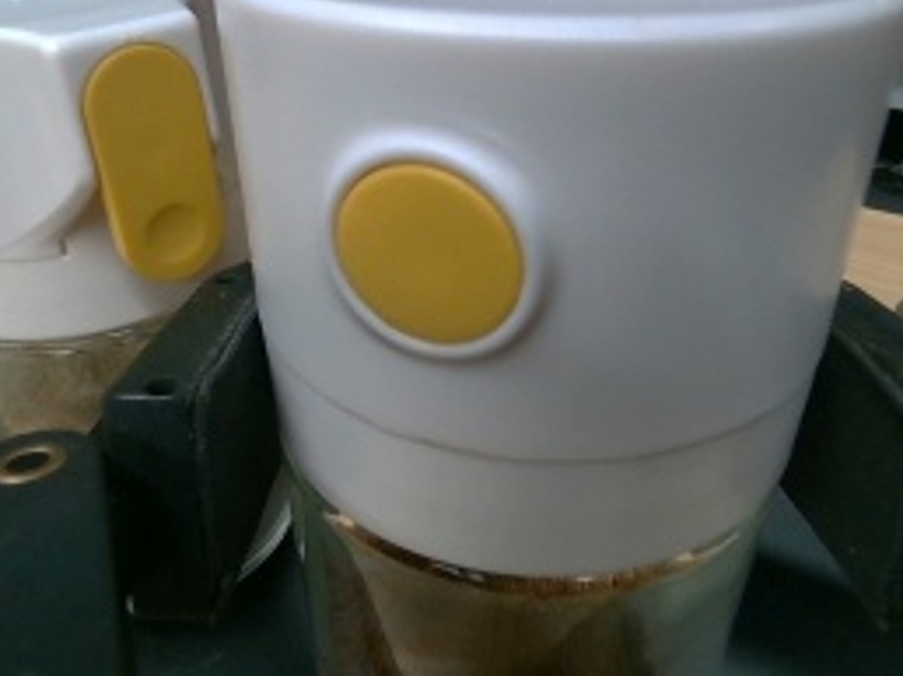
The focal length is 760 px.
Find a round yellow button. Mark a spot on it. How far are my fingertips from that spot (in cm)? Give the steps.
Where the fingertips would meet: pixel (513, 314), depth ~ 11.2 cm
Round yellow button: pixel (425, 236), depth ~ 4.5 cm
Forward = object depth - fingertip depth = 4.5 - 11.2 = -6.7 cm
Right of the fingertips ~ -1.1 cm
Down from the fingertips ~ -0.9 cm
Distance = sqrt(forward**2 + right**2 + down**2) = sqrt((-6.7)**2 + (-1.1)**2 + (-0.9)**2) = 6.8 cm
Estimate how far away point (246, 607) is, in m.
0.166
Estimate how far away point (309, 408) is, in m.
0.062
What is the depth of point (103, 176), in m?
0.096
